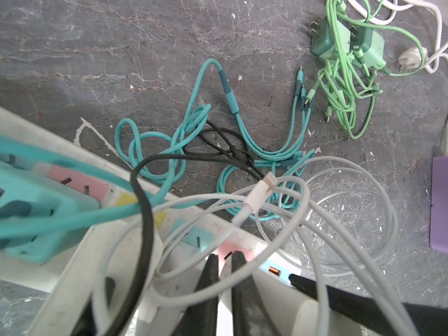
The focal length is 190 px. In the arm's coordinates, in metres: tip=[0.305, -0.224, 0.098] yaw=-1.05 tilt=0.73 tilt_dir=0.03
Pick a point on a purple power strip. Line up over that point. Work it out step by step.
Purple power strip: at (442, 218)
Going straight down, the gripper lands at: (187, 233)
Gap right in the image ≈ 0.433 m
Gap up in the image ≈ -0.010 m (measured parallel to the ground, though from here the point appears above the landing spot)
Image right, in the arm's axes = (cos(yaw), sin(yaw)) = (cos(-1.05), sin(-1.05)) = (0.498, -0.867)
Image up, in the arm's axes = (-sin(yaw), cos(yaw)) = (0.867, 0.498)
Move = gap right * image right + gap up * image up = 0.433 * (0.498, -0.867) + (-0.010) * (0.867, 0.498) = (0.207, -0.380) m
New position = tip + move = (0.305, -0.224) + (0.207, -0.380) = (0.512, -0.604) m
Length of the move = sqrt(0.207^2 + (-0.380)^2) = 0.433 m
Lined up already (within 0.02 m)? 0.433 >= 0.02, so no
